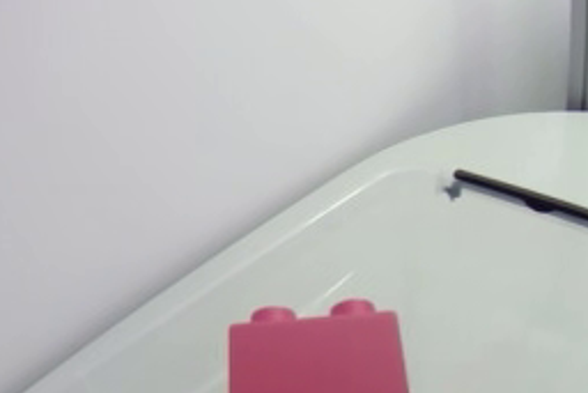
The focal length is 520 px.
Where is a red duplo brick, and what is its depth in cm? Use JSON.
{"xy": [318, 371], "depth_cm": 9.7}
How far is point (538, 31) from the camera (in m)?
1.09
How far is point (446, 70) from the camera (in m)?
0.83
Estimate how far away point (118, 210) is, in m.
0.48
